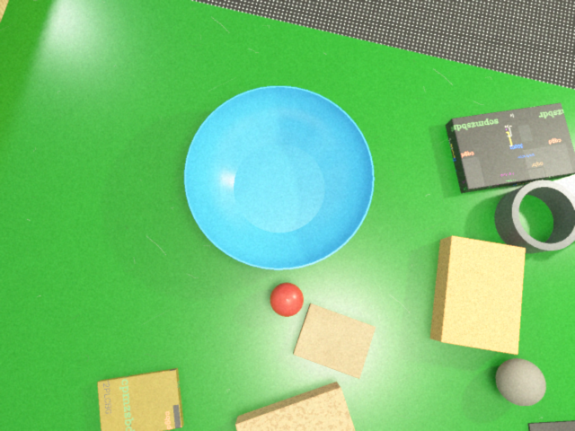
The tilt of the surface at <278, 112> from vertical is 42°.
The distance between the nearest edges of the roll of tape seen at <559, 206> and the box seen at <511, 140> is 6 mm.
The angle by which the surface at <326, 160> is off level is 35°.
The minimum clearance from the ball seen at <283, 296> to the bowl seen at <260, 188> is 28 mm.
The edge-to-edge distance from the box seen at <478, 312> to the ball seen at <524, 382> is 8 mm.
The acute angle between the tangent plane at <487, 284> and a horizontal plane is 0°.
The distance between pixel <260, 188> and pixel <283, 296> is 157 mm.
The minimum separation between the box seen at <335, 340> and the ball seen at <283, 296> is 10 mm.
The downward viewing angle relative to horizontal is 80°.
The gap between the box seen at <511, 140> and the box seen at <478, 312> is 71 mm.
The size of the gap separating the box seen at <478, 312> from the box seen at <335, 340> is 78 mm.
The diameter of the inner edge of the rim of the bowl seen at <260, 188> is 233 mm.
